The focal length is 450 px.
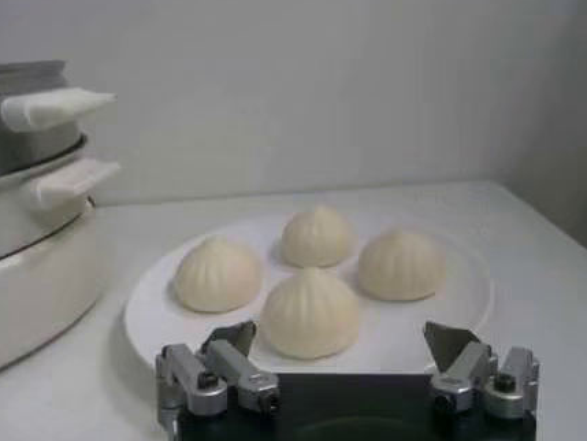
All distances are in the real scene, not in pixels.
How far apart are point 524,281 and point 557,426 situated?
0.181m

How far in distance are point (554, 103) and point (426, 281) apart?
0.451m

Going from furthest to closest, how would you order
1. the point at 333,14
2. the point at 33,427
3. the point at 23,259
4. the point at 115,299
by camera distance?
1. the point at 333,14
2. the point at 115,299
3. the point at 23,259
4. the point at 33,427

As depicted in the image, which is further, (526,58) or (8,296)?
(526,58)

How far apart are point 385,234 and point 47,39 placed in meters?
0.551

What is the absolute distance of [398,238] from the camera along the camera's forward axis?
381 millimetres

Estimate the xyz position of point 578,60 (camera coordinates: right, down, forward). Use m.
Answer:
(0.410, -0.229, 0.618)

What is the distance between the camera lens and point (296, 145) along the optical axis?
680 millimetres

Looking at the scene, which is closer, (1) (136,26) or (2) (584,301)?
(2) (584,301)

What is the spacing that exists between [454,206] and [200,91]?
39.7 cm

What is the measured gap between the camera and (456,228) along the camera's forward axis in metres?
0.548

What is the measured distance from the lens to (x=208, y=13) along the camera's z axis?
0.613 meters

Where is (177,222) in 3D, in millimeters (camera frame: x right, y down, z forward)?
(-159, 3, 627)

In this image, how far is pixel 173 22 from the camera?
2.035ft

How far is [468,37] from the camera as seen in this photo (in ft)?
2.007

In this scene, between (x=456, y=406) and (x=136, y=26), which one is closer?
(x=456, y=406)

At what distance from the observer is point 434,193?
2.184 feet

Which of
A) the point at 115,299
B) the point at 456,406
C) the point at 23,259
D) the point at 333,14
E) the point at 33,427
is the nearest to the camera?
the point at 456,406

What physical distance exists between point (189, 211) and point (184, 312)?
0.293 metres

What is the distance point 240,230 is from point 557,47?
0.513m

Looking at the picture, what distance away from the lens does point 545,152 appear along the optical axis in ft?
2.206

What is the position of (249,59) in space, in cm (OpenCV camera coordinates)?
(-6.0, -22.5, 63.4)

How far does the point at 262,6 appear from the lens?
0.606m
